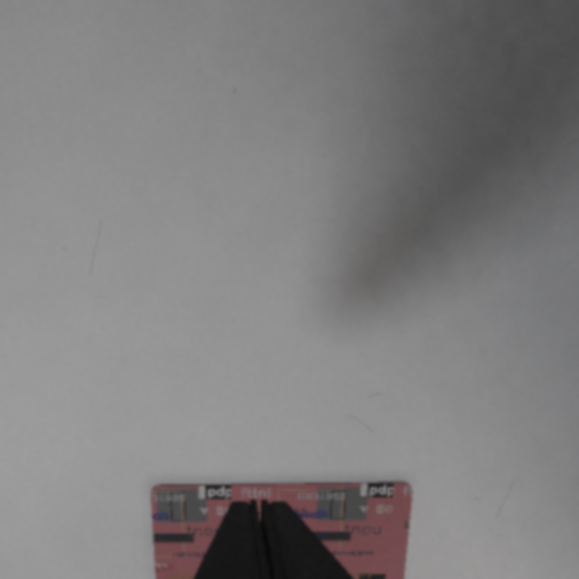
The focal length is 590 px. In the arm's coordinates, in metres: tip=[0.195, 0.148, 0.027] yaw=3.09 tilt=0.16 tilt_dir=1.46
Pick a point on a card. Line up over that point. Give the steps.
Card: at (329, 508)
Spot straight below the gripper: (245, 394)
Offset right in the image: about 0.028 m
Offset up in the image: about -0.041 m
Image right, in the arm's axes = (cos(yaw), sin(yaw)) = (cos(3.09), sin(3.09)) = (-0.999, 0.052)
Image up, in the arm's axes = (-sin(yaw), cos(yaw)) = (-0.052, -0.999)
Move = offset right * image right + offset up * image up = 0.028 * (-0.999, 0.052) + (-0.041) * (-0.052, -0.999) = (-0.026, 0.042) m
Target = tip + move = (0.195, 0.148) + (-0.026, 0.042) = (0.169, 0.190) m
Distance to move = sqrt((-0.026)^2 + 0.042^2) = 0.049 m
Lined up to begin with (within 0.02 m)? 0.049 >= 0.02, so no
